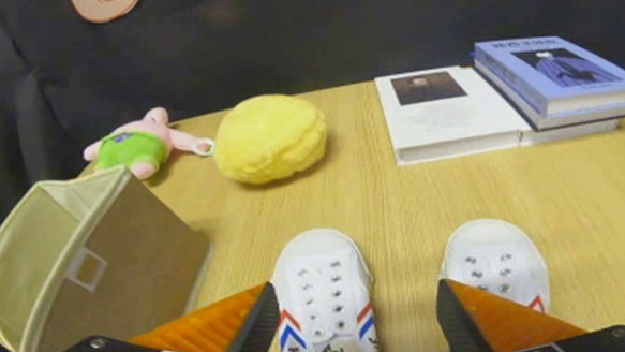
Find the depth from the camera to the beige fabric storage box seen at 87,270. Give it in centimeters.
22.1 centimeters
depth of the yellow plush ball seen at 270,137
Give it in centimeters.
41.6 centimeters
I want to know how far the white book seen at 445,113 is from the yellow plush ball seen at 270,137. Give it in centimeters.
24.8 centimeters
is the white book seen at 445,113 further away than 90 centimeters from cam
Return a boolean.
False
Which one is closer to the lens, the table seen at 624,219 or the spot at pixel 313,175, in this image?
The table seen at 624,219
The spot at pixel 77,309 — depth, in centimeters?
19.9 centimeters
